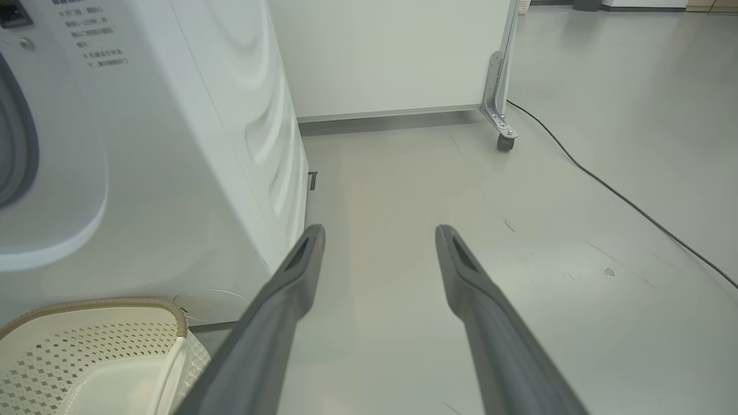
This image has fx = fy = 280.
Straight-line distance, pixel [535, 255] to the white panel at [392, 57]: 631 millimeters.
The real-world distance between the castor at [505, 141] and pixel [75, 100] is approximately 880 millimeters.
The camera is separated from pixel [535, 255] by 568 millimeters.
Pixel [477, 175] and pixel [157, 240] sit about 718 millimeters from each other.
